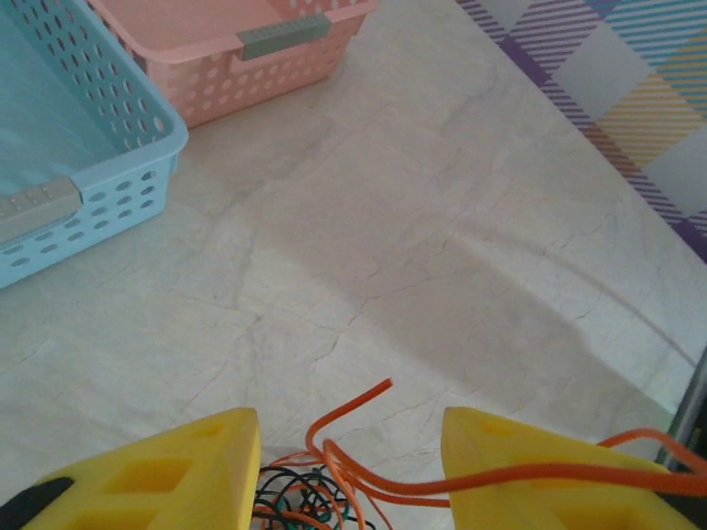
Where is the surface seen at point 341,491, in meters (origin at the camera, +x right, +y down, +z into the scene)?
(-0.003, 0.130, 0.249)

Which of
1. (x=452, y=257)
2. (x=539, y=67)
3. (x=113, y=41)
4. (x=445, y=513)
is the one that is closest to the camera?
(x=113, y=41)

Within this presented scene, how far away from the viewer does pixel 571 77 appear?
587mm

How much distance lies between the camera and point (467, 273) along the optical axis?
36.8 cm

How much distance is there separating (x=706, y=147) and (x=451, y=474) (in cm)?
62.7

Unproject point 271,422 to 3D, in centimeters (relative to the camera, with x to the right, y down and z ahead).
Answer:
(-4.6, 9.4, 26.0)

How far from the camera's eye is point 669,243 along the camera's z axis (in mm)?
501

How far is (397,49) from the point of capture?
476mm

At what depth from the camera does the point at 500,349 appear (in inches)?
13.58

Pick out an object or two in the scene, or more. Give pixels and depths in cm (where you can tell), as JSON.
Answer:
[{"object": "orange strand", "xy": [355, 399]}, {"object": "pink basket", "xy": [254, 55], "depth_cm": 28.8}, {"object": "worktop", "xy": [443, 222], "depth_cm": 38.4}]

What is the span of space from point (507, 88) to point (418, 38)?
124 millimetres

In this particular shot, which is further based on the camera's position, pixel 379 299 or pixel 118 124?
pixel 379 299

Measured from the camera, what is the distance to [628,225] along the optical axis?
48.7cm

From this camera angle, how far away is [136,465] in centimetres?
7.0

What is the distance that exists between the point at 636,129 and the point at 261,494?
0.615m

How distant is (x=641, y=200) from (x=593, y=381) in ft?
0.913

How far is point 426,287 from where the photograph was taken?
0.346 m

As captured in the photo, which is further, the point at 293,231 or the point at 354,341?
the point at 293,231
